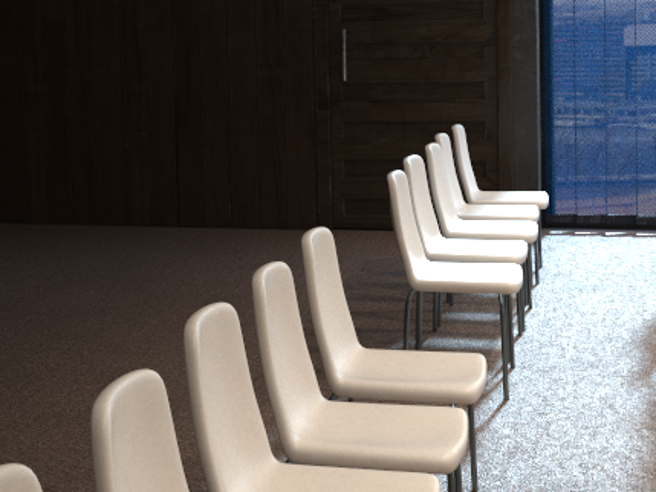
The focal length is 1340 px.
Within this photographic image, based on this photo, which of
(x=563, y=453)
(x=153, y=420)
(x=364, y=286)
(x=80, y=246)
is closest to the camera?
(x=153, y=420)

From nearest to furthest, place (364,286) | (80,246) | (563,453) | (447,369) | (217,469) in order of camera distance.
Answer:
1. (217,469)
2. (447,369)
3. (563,453)
4. (364,286)
5. (80,246)

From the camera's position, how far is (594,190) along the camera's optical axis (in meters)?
9.71

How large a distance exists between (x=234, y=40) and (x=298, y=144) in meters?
0.91

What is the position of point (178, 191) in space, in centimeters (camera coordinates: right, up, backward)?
(-113, 41, -1011)

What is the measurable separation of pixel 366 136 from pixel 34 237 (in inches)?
100

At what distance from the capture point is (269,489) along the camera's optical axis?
3275 millimetres

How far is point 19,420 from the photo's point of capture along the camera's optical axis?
5355mm

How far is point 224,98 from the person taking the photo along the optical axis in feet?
32.5

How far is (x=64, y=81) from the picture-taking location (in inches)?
399

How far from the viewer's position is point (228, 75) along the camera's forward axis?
32.4 ft

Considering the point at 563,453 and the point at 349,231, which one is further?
the point at 349,231

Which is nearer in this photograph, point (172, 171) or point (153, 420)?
point (153, 420)

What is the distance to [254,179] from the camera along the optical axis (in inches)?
392

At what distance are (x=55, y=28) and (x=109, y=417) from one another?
8.10 metres

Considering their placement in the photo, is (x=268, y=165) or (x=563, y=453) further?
(x=268, y=165)

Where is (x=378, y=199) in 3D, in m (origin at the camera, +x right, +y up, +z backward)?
(0.36, 0.35, -9.85)

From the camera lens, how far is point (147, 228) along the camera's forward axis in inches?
399

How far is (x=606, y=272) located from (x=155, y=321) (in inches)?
111

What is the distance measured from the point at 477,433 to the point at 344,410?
1449mm

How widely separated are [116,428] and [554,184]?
7.52m

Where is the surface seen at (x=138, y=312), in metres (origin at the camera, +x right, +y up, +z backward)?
(-1.03, -0.36, -7.27)

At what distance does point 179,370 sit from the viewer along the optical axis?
6.10 meters
